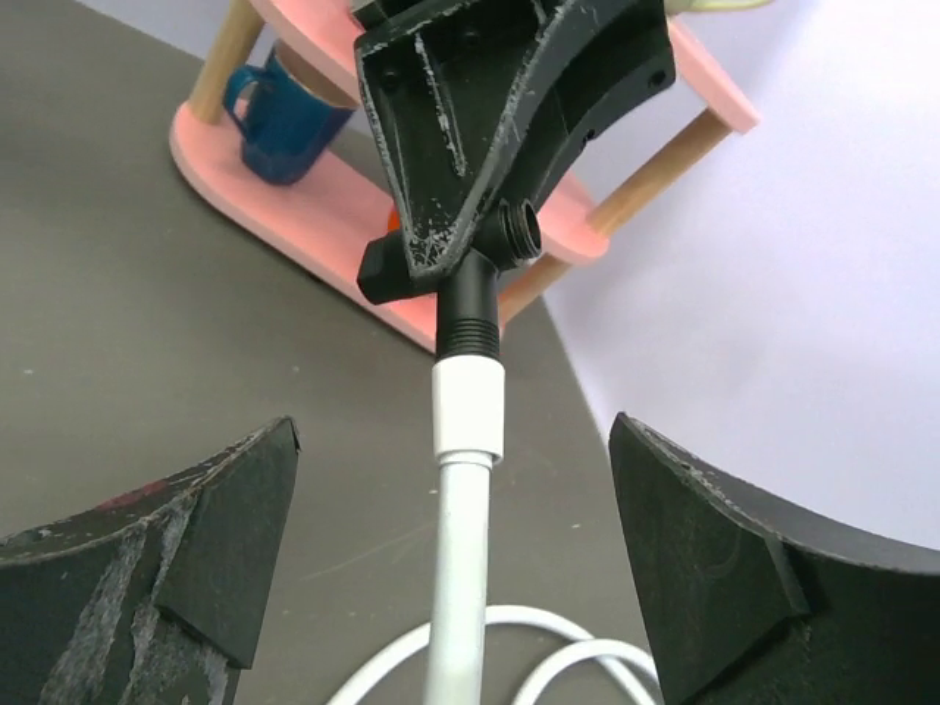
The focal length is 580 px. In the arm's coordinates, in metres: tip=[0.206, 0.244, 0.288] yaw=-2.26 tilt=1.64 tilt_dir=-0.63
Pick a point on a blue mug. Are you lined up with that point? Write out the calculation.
Blue mug: at (295, 113)
Where the gripper would land if it went straight down: (124, 685)
Error right in the image ≈ -0.063 m, after correcting for the viewing angle (in raw pixels, the point is right of the landing spot)
Error up in the image ≈ 0.405 m
Image right, in the arm's axes = (cos(yaw), sin(yaw)) = (cos(-2.26), sin(-2.26)) = (-0.636, -0.772)
Image up, in the arm's axes = (-sin(yaw), cos(yaw)) = (0.772, -0.636)
Move = error right * image right + error up * image up = -0.063 * (-0.636, -0.772) + 0.405 * (0.772, -0.636) = (0.353, -0.209) m
New position = tip + move = (0.206, 0.244) + (0.353, -0.209) = (0.559, 0.035) m
Distance to move = sqrt(0.353^2 + (-0.209)^2) = 0.410 m
Lined up (within 0.02 m)? 0.410 >= 0.02, so no
